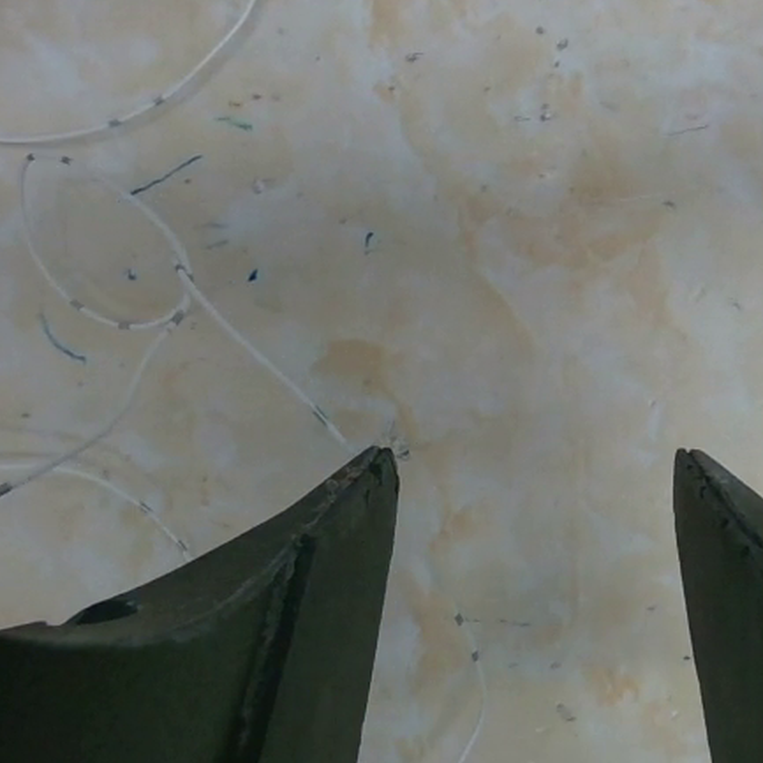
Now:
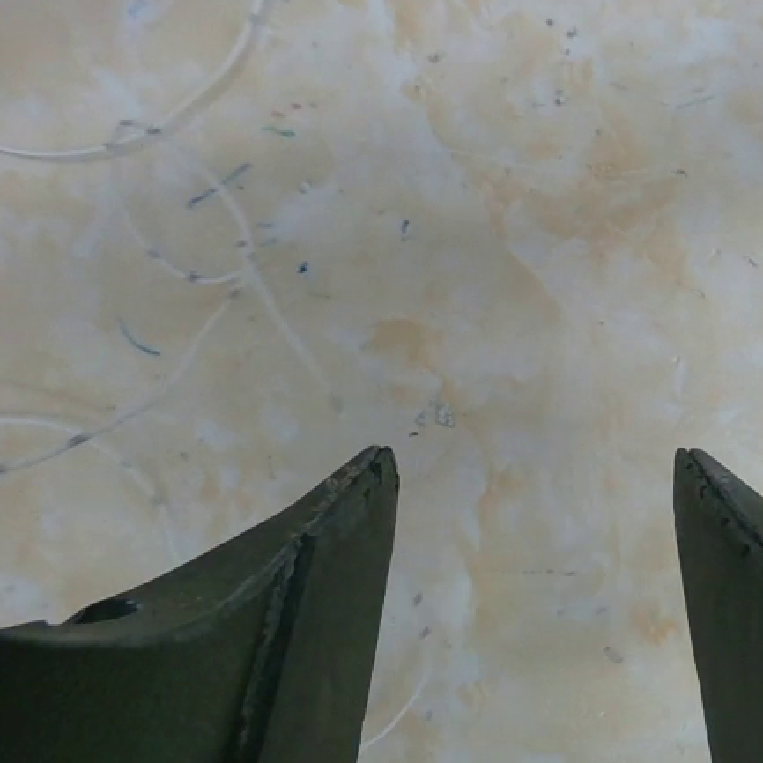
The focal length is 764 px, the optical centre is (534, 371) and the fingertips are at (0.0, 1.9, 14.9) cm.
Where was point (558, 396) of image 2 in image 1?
[524, 433]
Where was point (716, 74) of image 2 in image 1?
[712, 102]
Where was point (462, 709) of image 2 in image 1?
out of view
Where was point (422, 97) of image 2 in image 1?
[395, 99]
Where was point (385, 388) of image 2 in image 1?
[335, 414]
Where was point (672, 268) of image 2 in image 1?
[653, 305]
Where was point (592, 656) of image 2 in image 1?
[543, 713]
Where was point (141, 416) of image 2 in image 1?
[60, 427]
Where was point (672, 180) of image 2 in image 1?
[659, 211]
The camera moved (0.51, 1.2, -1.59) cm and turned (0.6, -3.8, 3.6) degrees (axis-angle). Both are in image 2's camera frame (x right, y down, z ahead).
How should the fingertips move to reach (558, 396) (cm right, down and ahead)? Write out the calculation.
Same point in image 1: (524, 433)
Lens distortion: small
Corrected for the turn = (524, 433) rotated by (-0.6, 3.8, -3.6) degrees = (579, 440)
Parallax in y = 440 - 396 = 44 px
Pixels from centre = 440 - 371 = 69 px
Depth = (focal length · move down - pixels from centre · move ahead) / parallax = (764 · 1.2 - 69 · (-1.59)) / 44 = (916.8 - (-109.71)) / 44 = 1026.51 / 44 = 23.3 cm
Right of the camera = (x - centre x) · depth / focal length = (558 - 534) · 23.3 / 764 = 0.7 cm
Down from the camera = (y - centre y) · depth / focal length = (396 - 371) · 23.3 / 764 = 0.8 cm
From the fingertips = (right, down, depth) - fingertips = (0.7, 0.8, 23.3) - (0.0, 1.9, 14.9) = (0.7, -1.1, 8.4) cm
Would the fingertips close on that exact spot? no
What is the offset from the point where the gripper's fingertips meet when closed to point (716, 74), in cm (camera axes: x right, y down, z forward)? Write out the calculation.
Same point in image 1: (712, 102)
Lens distortion: small
Corrected for the turn = (712, 102) rotated by (-0.6, 3.8, -3.6) degrees = (748, 94)
Parallax in x = 748 - 716 = 32 px
Pixels from centre = 748 - 534 = 214 px
Depth = (focal length · move right - pixels from centre · move ahead) / parallax = (764 · 0.51 - 214 · (-1.59)) / 32 = (389.64 - (-340.26)) / 32 = 729.9 / 32 = 22.8 cm
Right of the camera = (x - centre x) · depth / focal length = (716 - 534) · 22.8 / 764 = 5.4 cm
Down from the camera = (y - centre y) · depth / focal length = (74 - 371) · 22.8 / 764 = -8.9 cm
From the fingertips = (right, down, depth) - fingertips = (5.4, -8.9, 22.8) - (0.0, 1.9, 14.9) = (5.4, -10.8, 7.9) cm
Would the fingertips close on that exact spot? no
